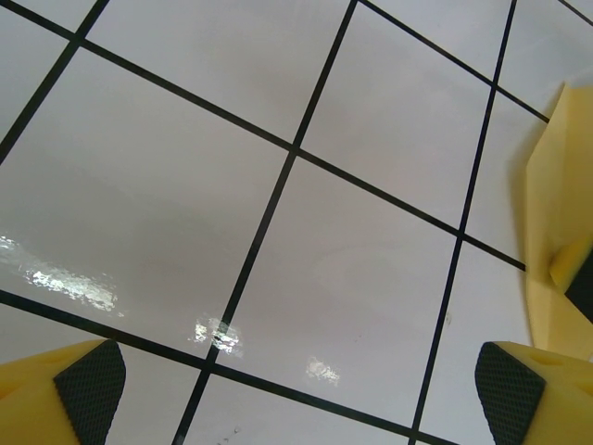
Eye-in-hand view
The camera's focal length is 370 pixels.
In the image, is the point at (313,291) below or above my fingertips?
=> Above
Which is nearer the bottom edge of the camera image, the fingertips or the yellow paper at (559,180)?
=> The fingertips
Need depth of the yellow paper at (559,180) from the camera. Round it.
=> 22 cm
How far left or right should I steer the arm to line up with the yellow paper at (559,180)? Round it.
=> Right: 16 cm
